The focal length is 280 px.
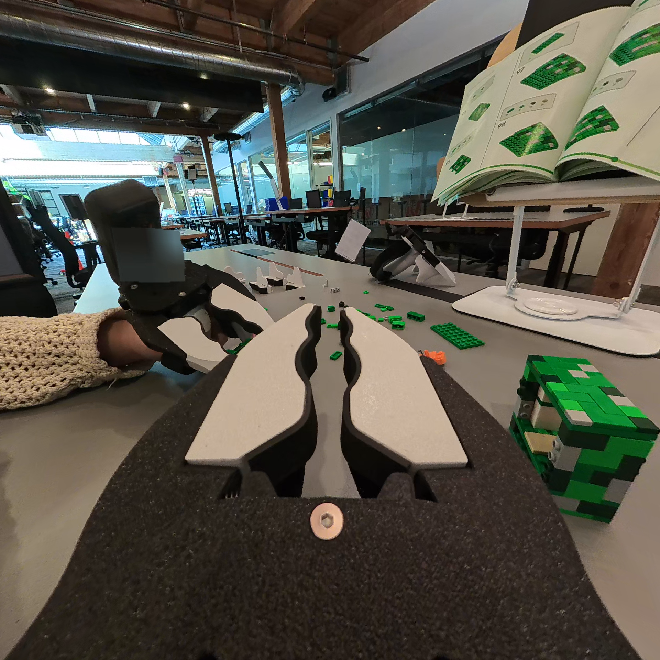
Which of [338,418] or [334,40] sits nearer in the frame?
[338,418]

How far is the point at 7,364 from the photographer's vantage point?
27.6 centimetres

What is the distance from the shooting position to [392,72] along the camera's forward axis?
408.3 centimetres

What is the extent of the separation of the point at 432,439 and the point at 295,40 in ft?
18.754

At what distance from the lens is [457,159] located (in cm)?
40.8

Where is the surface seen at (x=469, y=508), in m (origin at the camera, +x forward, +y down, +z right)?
(0.055, 0.035, 0.028)

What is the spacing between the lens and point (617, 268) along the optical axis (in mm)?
1827

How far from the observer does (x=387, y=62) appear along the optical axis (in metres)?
4.095

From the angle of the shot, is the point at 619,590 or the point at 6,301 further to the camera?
the point at 6,301

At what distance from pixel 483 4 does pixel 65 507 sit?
4.966 m

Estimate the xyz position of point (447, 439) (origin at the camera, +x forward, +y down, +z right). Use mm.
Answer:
(68, 27, 29)

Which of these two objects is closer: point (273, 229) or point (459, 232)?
point (459, 232)

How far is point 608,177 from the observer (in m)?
0.302

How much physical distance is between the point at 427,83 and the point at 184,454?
17.519 feet

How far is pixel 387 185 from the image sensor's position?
4.897 metres

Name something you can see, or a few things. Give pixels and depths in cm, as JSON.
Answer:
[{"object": "table", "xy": [89, 446], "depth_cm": 22.1}]

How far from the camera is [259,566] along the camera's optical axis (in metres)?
0.044

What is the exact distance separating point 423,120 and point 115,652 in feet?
17.305
